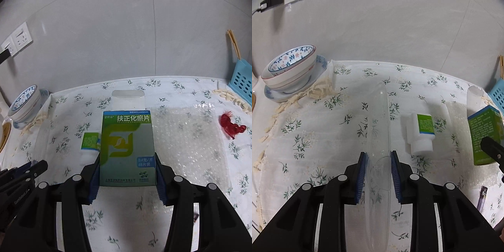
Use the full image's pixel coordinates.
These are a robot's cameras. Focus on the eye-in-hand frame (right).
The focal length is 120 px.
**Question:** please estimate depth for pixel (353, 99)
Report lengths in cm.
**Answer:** 24 centimeters

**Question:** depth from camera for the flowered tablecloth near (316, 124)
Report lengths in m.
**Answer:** 0.20 meters

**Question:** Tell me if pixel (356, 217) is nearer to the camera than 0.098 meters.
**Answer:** No

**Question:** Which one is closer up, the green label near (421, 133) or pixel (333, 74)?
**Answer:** The green label near (421, 133)

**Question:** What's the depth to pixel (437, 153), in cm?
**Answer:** 20 centimeters

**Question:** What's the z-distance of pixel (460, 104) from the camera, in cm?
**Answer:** 29 centimeters

